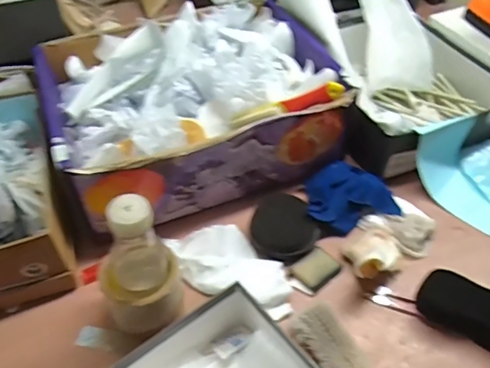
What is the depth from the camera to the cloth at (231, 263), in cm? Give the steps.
Opposite edges: (162, 238), (291, 287)
True span across the view ≈ 17.9 cm
Apparent span = sqrt((291 - 162)^2 + (287 - 238)^2) = 138 px
Focal length ≈ 480 px
Distance = focal length * true span / apparent span = 480 * 17.9 / 138 = 62.3 cm
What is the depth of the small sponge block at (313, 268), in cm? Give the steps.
Opposite edges: (293, 288), (330, 255)
True span across the view ≈ 6.5 cm
Apparent span = sqrt((330 - 293)^2 + (288 - 255)^2) = 50 px
Distance = focal length * true span / apparent span = 480 * 6.5 / 50 = 62.4 cm
